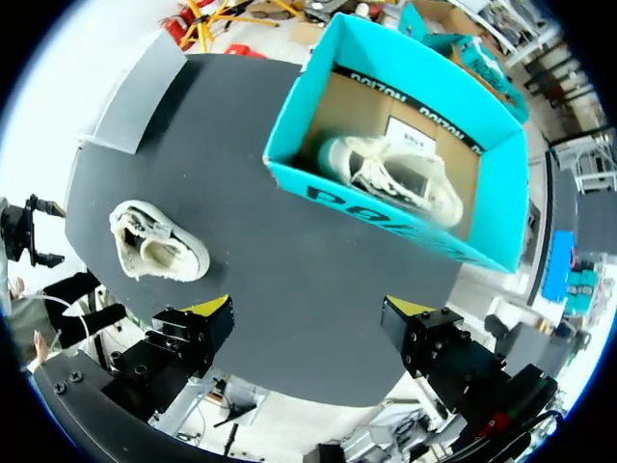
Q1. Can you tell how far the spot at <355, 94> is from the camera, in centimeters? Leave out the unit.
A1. 32.8

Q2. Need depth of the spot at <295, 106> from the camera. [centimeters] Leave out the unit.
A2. 20.2

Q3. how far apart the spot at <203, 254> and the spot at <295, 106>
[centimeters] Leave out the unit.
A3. 28.1

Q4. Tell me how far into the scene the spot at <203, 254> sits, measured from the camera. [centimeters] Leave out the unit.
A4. 32.7

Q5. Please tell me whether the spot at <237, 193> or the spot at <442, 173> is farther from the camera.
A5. spot at <237, 193>

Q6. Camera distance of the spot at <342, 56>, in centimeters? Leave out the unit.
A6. 27.3

